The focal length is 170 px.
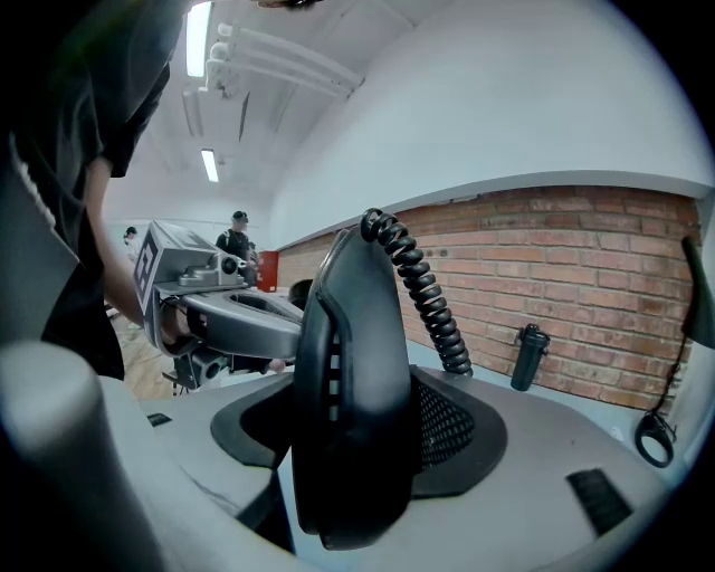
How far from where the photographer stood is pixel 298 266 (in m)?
2.27

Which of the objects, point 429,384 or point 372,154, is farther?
point 372,154

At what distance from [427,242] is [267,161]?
10.985 feet

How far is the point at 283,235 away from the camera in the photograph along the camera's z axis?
2490 millimetres

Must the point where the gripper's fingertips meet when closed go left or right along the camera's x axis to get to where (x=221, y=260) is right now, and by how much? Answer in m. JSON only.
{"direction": "left", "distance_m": 0.126}

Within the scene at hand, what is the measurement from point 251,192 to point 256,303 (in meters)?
4.79

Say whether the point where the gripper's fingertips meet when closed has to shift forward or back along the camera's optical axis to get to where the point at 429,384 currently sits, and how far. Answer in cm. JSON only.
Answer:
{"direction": "back", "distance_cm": 2.7}

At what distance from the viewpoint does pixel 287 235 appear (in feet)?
7.42

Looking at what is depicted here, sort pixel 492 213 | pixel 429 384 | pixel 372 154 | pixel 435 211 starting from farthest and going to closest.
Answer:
pixel 372 154
pixel 435 211
pixel 492 213
pixel 429 384

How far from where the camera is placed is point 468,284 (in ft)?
1.94

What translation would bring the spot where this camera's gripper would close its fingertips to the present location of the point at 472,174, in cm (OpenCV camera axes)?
(38.6, -42.8, 32.9)

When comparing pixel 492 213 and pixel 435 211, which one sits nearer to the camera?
pixel 492 213

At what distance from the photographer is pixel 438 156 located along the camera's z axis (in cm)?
51.9

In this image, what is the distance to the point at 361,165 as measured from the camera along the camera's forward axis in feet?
2.97

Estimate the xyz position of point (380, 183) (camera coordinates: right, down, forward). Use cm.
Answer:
(11.7, -53.4, 78.3)

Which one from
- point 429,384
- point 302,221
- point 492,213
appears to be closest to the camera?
point 429,384

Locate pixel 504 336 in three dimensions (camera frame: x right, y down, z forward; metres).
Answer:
(0.520, 0.173, 0.476)

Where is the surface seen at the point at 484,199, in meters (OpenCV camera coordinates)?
(0.485, -0.340, 0.515)

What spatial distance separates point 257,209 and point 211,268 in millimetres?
4669

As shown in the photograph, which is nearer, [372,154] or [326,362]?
[326,362]

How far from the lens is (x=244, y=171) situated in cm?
267.6

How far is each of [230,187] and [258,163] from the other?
141.7 centimetres

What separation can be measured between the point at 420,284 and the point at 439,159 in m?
0.69

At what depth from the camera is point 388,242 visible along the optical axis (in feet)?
0.36

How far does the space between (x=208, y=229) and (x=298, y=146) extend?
3.09 meters

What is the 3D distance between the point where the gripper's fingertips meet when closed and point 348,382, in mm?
23

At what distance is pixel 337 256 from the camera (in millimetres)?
106
